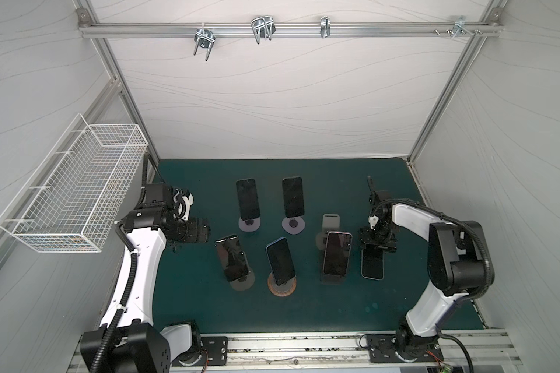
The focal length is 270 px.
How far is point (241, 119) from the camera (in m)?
1.105
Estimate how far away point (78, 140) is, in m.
0.739
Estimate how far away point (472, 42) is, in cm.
87.2
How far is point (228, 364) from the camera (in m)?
0.739
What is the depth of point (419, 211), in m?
0.641
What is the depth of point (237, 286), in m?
0.873
